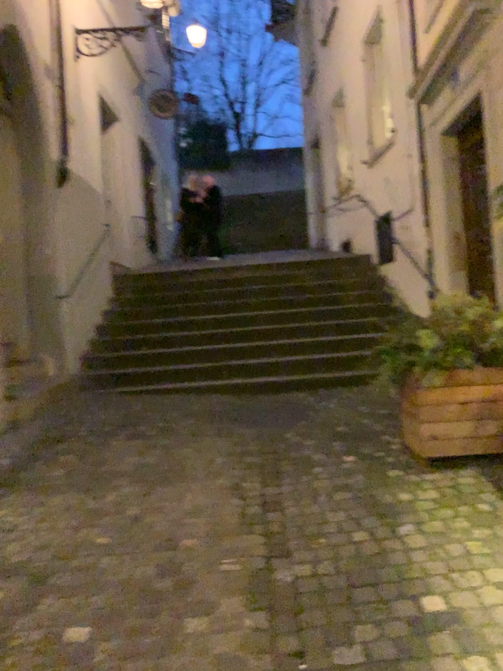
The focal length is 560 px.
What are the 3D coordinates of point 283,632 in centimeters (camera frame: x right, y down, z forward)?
(12, 108, 199)

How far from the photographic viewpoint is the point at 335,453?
11.9 ft

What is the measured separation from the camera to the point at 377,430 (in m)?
3.97

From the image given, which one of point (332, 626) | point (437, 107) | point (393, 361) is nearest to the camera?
point (332, 626)

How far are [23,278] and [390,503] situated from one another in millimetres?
3335

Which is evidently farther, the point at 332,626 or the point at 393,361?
the point at 393,361

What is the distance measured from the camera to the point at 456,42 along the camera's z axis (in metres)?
4.06

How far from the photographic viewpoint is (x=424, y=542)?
7.88 feet

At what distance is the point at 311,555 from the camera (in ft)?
8.03

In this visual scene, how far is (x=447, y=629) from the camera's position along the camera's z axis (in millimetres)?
1874

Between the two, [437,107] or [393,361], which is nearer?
[393,361]

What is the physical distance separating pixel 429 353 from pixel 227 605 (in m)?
1.75

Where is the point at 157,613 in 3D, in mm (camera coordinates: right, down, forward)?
(-350, 1072, 2111)

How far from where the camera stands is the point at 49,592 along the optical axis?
230 cm

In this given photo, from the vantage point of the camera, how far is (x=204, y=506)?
9.86 ft

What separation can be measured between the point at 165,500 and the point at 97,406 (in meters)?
2.03

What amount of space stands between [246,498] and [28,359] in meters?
2.41

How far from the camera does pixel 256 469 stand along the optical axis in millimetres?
3490

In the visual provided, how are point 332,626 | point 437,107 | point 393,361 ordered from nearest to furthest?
point 332,626, point 393,361, point 437,107

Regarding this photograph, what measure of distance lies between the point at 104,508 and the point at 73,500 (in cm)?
25

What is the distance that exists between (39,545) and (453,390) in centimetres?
226

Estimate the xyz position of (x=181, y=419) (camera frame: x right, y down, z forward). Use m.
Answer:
(-0.57, 0.75, 4.60)
